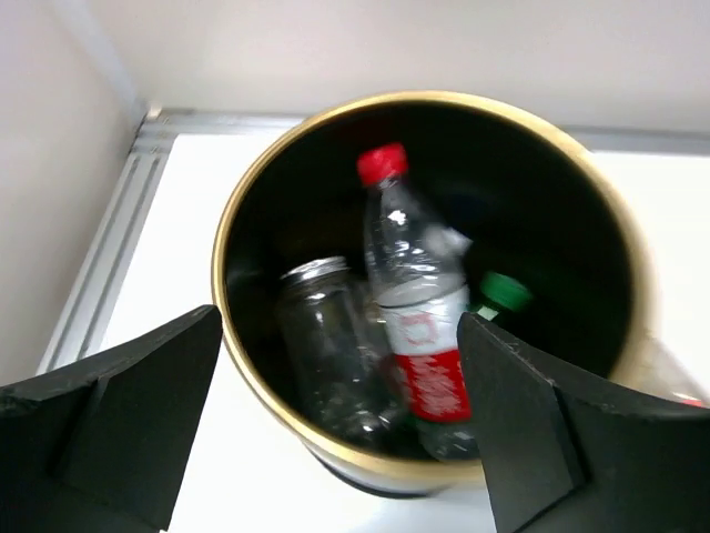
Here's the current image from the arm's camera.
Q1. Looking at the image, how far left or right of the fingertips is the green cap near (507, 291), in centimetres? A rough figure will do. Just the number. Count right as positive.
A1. +12

